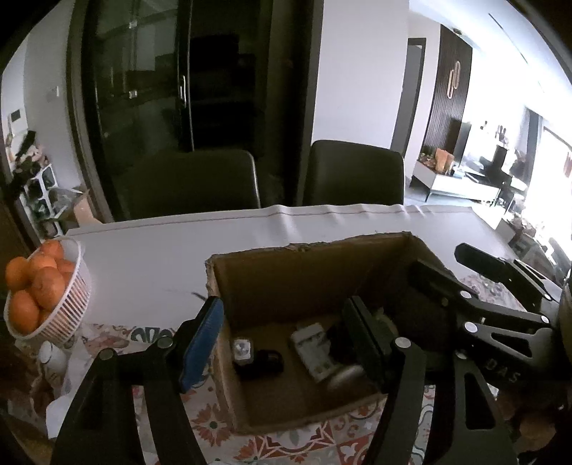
the depth at point [385, 192]?
72.1 cm.
For the log: distance between point [415, 103] and point [218, 368]?
317.5 cm.
Camera-to-point [105, 249] range?
38.3 cm.
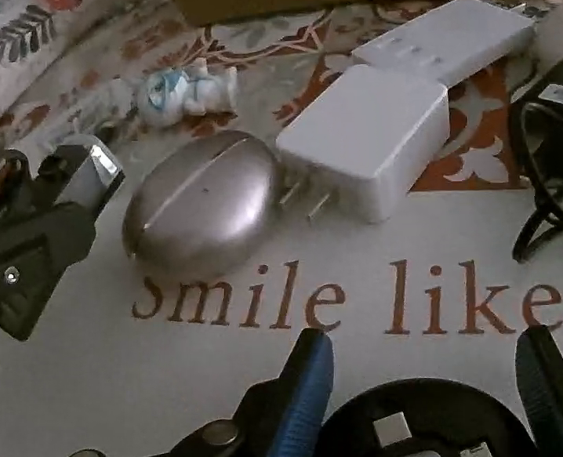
the depth at point [218, 102]?
22.2 cm.
For the log: distance between point [218, 102] and point [26, 175]?
10.2 cm.
Camera-to-point [61, 252] range?
13.9 cm.
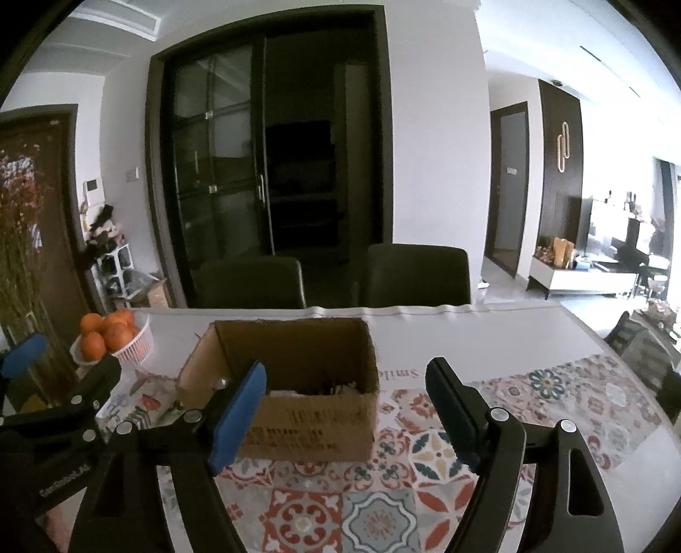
the depth at point [308, 77]?
119.4 cm.
For the log: distance between point [371, 196] and point [308, 77]?
89.9 cm.
Camera-to-point [300, 201] range?
155.5 cm.
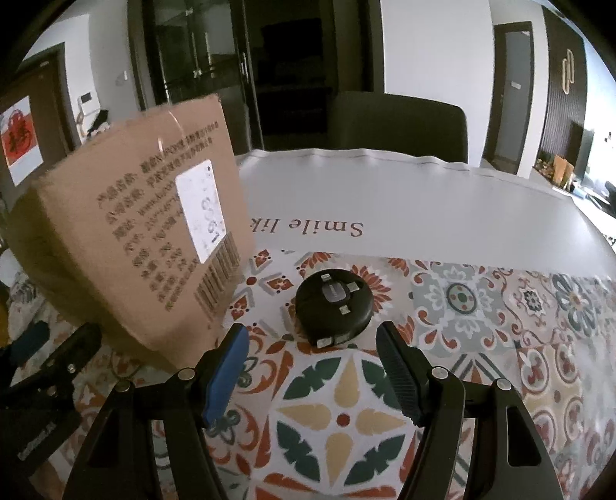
the depth at point [187, 448]?
4.1 cm.
For the log: distance between point [319, 352] and point [174, 315]?
9.5 cm.
Camera-to-point [174, 315] range?
11.1 cm.
